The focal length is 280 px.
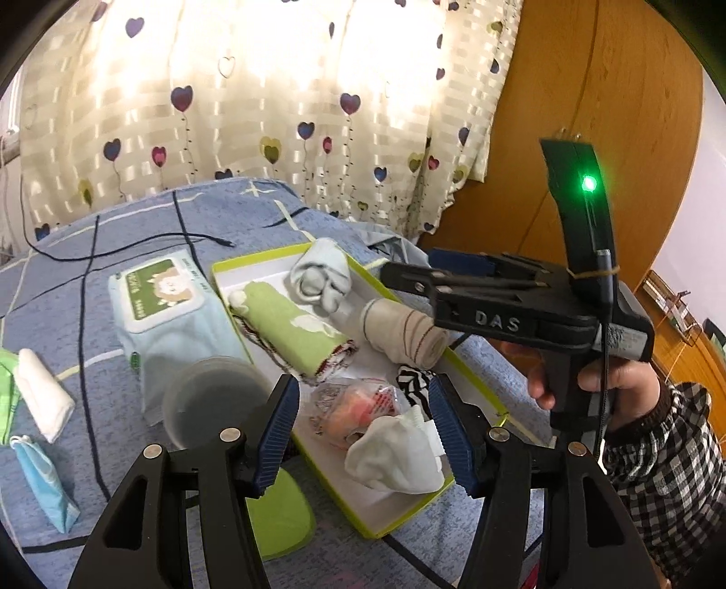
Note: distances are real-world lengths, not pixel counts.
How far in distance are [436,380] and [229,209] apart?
0.432m

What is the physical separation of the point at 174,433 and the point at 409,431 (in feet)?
0.419

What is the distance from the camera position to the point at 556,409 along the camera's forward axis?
5.72 inches

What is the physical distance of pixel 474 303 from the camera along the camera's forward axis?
12.1 cm

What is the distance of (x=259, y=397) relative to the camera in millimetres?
146

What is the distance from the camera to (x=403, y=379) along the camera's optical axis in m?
0.216

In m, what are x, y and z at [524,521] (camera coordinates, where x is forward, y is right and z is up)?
(0.039, 0.035, -0.046)

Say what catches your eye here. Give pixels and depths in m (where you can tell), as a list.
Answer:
- round plastic tub [213, 403]: 0.144 m
- white rolled cloth [46, 399]
- rolled green cloth [295, 331]: 0.212 m
- grey-blue sock ball [320, 277]: 0.269 m
- blue mask [46, 485]
- white sock [394, 458]: 0.138 m

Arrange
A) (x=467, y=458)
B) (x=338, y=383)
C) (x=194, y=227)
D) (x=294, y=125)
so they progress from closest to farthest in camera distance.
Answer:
(x=467, y=458) → (x=338, y=383) → (x=194, y=227) → (x=294, y=125)

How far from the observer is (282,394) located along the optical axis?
0.318 ft

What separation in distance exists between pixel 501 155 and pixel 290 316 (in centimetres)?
90.3

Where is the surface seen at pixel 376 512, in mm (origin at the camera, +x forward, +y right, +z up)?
(152, 10, -139)

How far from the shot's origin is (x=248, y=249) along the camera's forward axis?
0.347 meters

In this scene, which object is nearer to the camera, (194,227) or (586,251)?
(586,251)

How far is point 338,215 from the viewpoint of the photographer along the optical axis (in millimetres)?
857

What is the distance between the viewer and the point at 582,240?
9.6cm

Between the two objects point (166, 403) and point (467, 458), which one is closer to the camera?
point (467, 458)

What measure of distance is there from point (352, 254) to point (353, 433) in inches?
10.17
